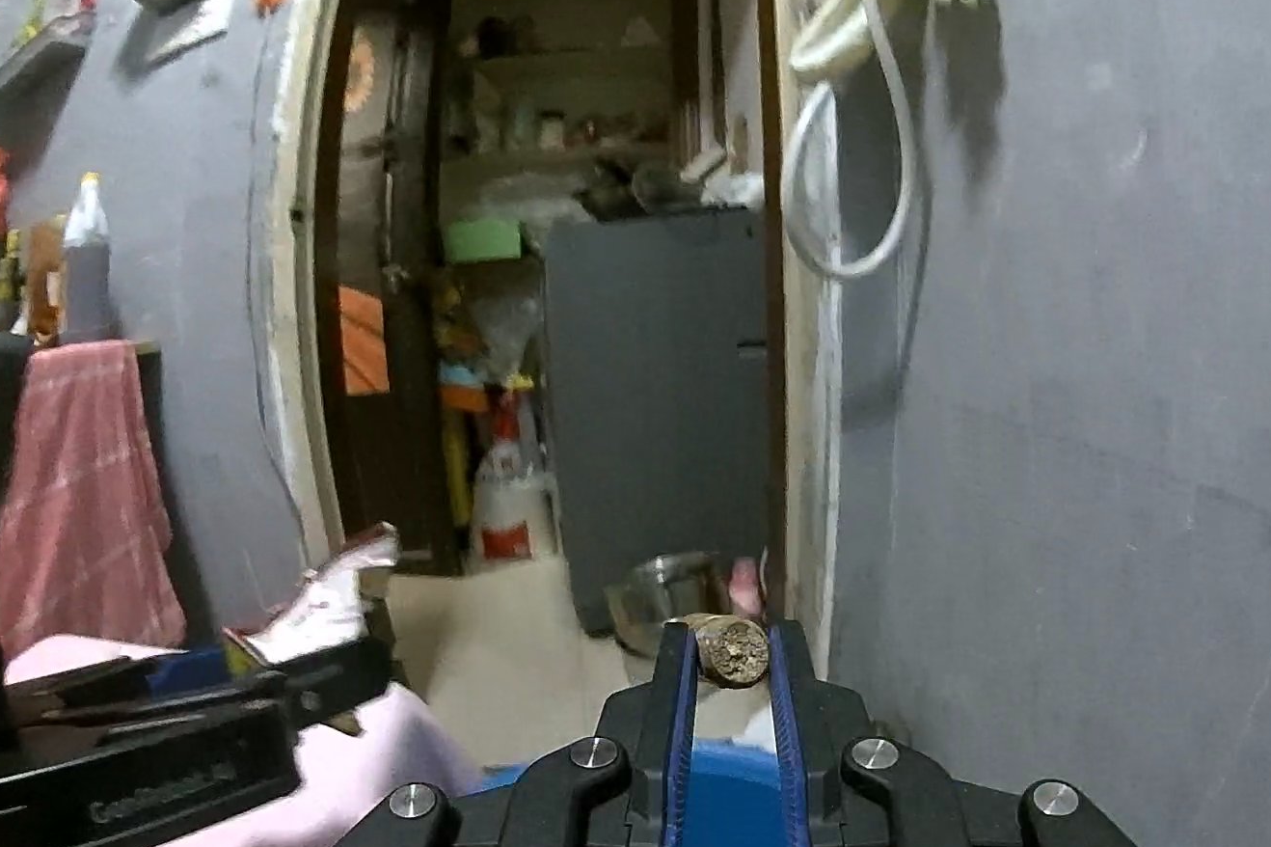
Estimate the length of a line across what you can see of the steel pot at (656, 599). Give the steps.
Actual size ≈ 22.6 cm
Opposite edges: (613, 635), (715, 558)
Apparent size = √((715 − 613)² + (635 − 558)²) = 128 px
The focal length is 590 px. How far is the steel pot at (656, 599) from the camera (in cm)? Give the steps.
Depth = focal length × actual size / apparent size = 590 × 22.6 / 128 = 104.2 cm
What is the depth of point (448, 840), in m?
0.059
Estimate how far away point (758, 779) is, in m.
0.338
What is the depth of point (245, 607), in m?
0.658
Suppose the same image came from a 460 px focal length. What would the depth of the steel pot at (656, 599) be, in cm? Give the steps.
Depth = focal length × actual size / apparent size = 460 × 22.6 / 128 = 81.2 cm
